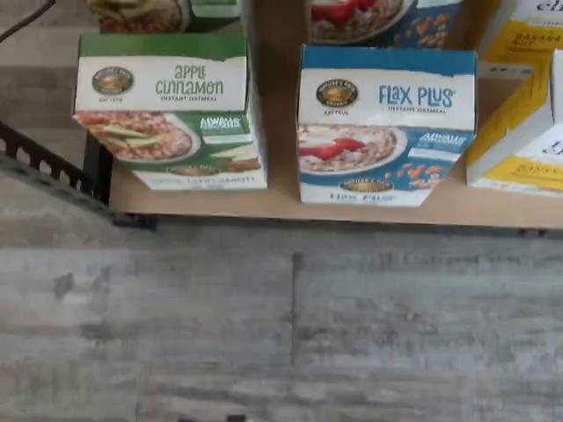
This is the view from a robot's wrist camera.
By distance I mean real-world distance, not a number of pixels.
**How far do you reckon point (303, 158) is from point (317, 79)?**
Approx. 72 millimeters.

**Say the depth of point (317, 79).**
Approx. 377 millimeters.

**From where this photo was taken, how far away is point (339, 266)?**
Approx. 633 millimeters.

